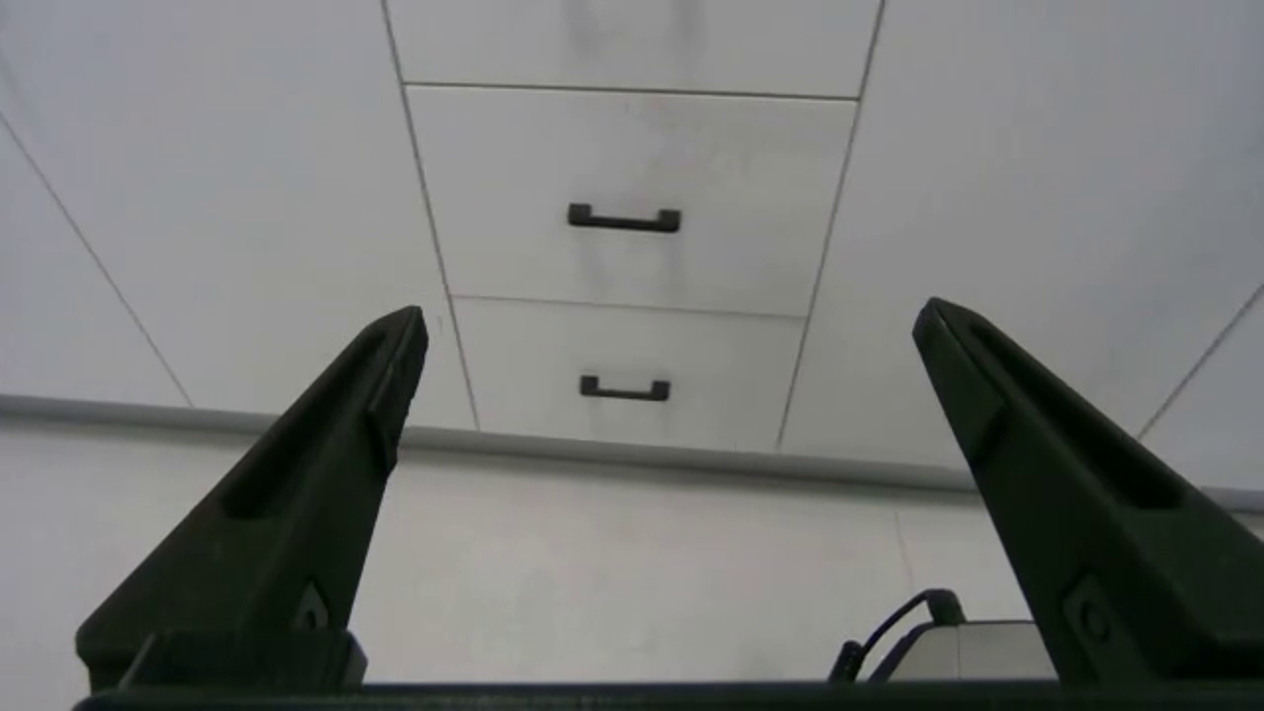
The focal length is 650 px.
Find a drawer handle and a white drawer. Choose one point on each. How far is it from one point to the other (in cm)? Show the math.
Drawer handle: pixel (581, 218), depth ≈ 55.9 cm
White drawer: pixel (692, 46), depth ≈ 47.9 cm
Offset across the image ≈ 14.2 cm
Depth offset = 55.9 - 47.9 = 8.0 cm
Distance = √(offset across the image² + depth offset²) = √(14.2² + 8.0²) = 16.3 cm
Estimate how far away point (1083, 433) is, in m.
0.090
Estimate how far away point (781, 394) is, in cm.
69.2
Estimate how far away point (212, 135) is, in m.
0.561
